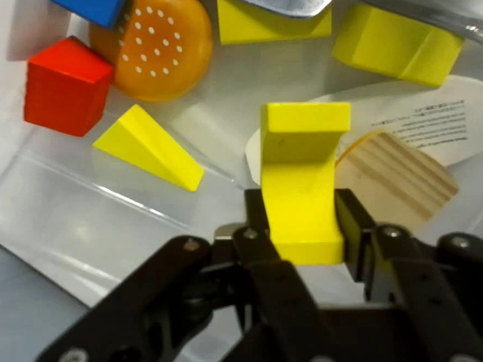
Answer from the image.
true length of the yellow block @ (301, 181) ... 63mm
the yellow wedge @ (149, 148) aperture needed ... 29mm
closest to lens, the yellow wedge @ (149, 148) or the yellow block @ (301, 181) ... the yellow block
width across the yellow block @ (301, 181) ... 31mm
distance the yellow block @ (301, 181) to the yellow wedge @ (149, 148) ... 104mm
